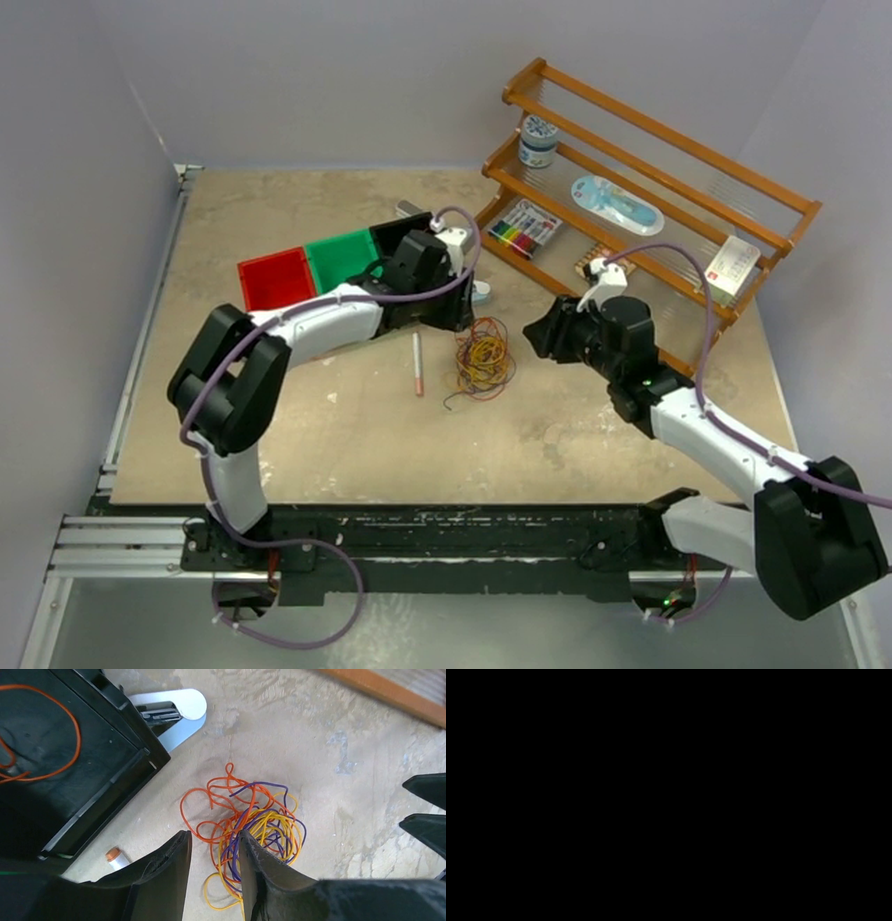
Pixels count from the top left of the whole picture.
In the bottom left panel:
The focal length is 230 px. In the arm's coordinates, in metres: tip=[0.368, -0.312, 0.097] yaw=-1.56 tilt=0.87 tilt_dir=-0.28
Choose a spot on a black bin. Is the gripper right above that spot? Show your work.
Black bin: at (79, 789)
Where the gripper would land: (192, 821)
Gap right in the picture: about -0.097 m
Gap up in the picture: about 0.030 m
Picture right, in the arm's axes = (cos(yaw), sin(yaw)) = (cos(-1.56), sin(-1.56)) = (0.011, -1.000)
Picture up, in the arm's axes = (-sin(yaw), cos(yaw)) = (1.000, 0.011)
Move = gap right * picture right + gap up * picture up = -0.097 * (0.011, -1.000) + 0.030 * (1.000, 0.011) = (0.029, 0.097) m
Target = tip + move = (0.368, -0.312) + (0.029, 0.097) = (0.397, -0.215) m
Distance to move = sqrt(0.029^2 + 0.097^2) = 0.101 m
Lined up (within 0.02 m)? 0.101 >= 0.02, so no
